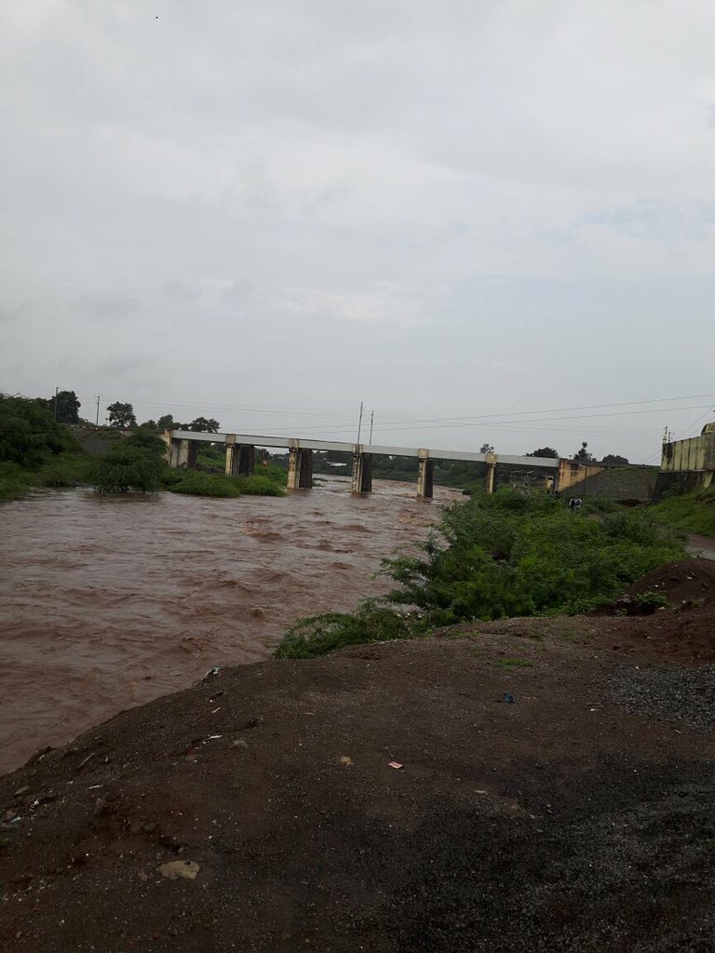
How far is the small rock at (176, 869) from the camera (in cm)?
292.6
